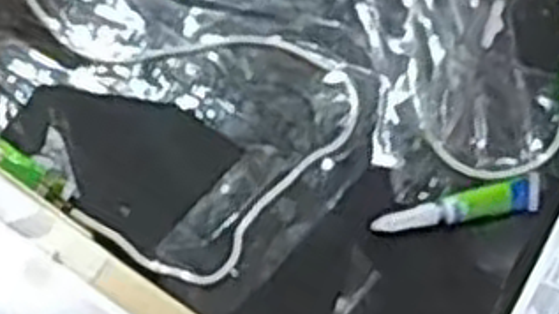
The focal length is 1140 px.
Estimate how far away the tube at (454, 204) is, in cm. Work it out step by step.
Edges: (369, 225), (540, 197)
True size ≈ 8.6 cm
Apparent size = sqrt((540 - 369)^2 + (225 - 197)^2) = 173 px
Distance = focal length * true size / apparent size = 1140 * 8.6 / 173 = 56.7 cm
